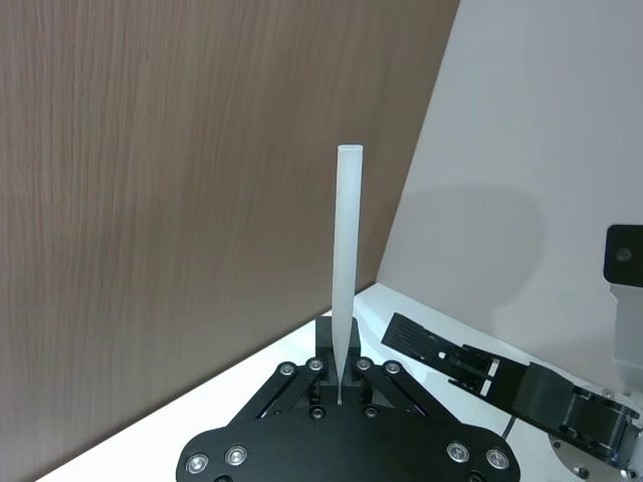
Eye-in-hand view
From the lens, point (524, 415) is about 150 mm away.
From the lens, point (288, 310) is about 560 mm away.
From the lens, point (105, 162) is about 263 mm away.
From the lens, point (346, 401) is about 158 mm away.
From the lens, point (250, 191) is about 393 mm away.
